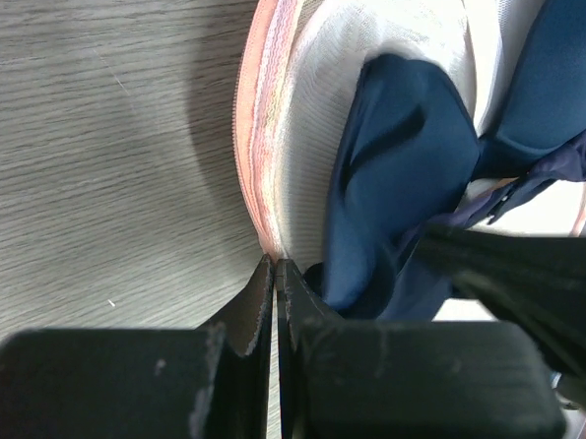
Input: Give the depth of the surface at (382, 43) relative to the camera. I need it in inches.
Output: The depth is 6.9 in.
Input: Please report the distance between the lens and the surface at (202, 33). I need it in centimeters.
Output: I'd say 14.1 cm.
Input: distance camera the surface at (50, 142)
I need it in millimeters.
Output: Around 125 mm.
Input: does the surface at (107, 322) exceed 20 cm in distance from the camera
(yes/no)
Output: no
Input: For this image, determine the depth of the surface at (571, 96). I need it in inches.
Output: Its depth is about 8.7 in.
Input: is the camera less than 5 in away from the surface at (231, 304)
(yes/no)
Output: yes
